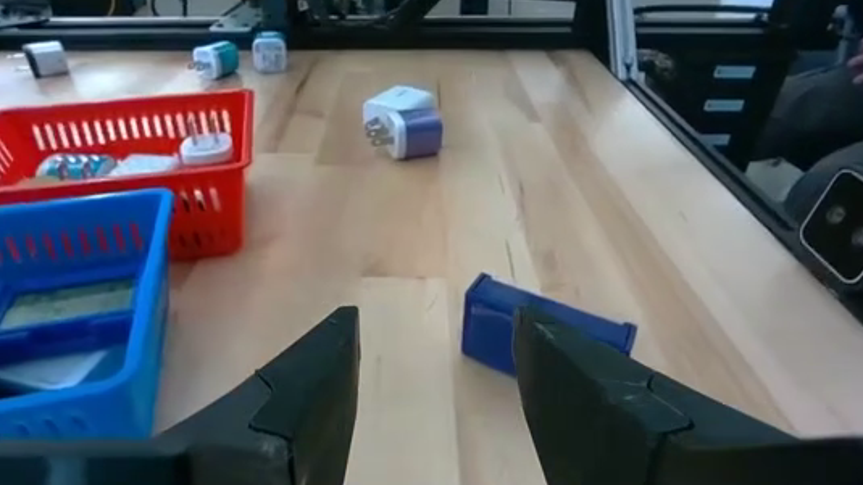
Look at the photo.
<question>From the camera's view, if a tape measure were pulled out from the small display @ (66, 303) to reach the gripper, which way would it extend, left or right?</question>
<answer>right</answer>
<question>Want the small display @ (66, 303) farther from the image centre? Push it from which side, left or right?</question>
<answer>right</answer>
